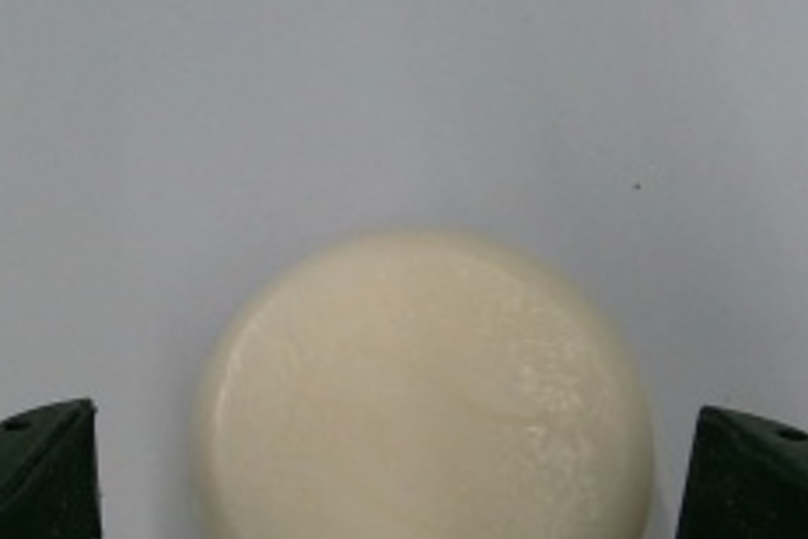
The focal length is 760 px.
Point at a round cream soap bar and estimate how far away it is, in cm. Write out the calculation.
Location: (424, 456)
Opposite edges: (206, 513), (644, 404)
Size in pixels = √((644 - 206)² + (513 - 404)²) = 451 px
True size ≈ 5.9 cm
Distance = focal length × true size / size in pixels = 760 × 5.9 / 451 = 9.9 cm
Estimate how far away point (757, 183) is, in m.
0.143
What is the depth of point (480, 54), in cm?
15.1
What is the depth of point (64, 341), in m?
0.141
